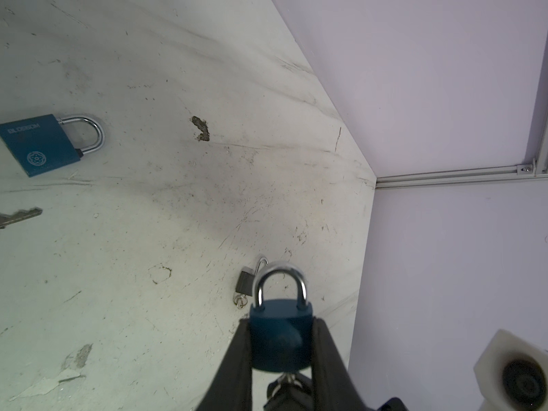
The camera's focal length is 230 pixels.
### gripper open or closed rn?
Closed on a padlock

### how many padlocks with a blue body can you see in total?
There are two blue-bodied padlocks.

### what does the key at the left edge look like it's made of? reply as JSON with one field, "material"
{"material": "metal"}

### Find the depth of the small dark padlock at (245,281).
340 mm

